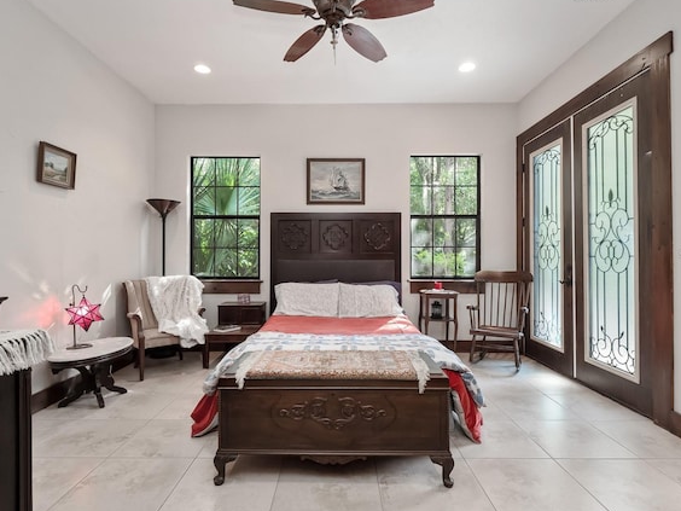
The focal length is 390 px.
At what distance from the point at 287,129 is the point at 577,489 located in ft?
14.6

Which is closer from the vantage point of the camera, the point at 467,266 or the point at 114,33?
the point at 114,33

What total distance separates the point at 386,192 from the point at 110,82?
326cm

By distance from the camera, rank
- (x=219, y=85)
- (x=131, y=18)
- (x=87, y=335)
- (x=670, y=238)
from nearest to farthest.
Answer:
(x=670, y=238) → (x=131, y=18) → (x=87, y=335) → (x=219, y=85)

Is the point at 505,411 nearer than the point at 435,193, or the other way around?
the point at 505,411

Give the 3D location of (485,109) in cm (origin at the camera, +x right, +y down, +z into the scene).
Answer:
(184, -185, 491)

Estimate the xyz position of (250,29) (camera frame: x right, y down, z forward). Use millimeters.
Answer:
(-754, -1892, 3236)

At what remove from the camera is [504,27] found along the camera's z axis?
10.6ft

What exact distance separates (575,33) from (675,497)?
3.43 meters

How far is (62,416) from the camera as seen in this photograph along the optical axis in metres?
2.93

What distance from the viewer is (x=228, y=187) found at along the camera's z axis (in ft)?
16.6

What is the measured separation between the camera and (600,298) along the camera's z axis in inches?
134

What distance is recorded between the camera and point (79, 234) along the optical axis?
3.54 metres

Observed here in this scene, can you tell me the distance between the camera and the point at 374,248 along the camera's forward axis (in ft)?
16.0

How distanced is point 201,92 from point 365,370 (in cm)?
395

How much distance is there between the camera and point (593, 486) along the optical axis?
204 cm

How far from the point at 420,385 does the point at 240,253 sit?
352cm

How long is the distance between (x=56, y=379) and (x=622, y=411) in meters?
4.58

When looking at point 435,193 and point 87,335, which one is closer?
point 87,335

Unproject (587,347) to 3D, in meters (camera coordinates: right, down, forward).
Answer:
(2.24, 0.83, 3.54)

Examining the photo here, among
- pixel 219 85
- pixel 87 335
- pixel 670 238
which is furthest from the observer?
pixel 219 85

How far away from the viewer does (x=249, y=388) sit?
80.8 inches

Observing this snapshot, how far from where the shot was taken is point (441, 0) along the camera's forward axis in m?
2.88
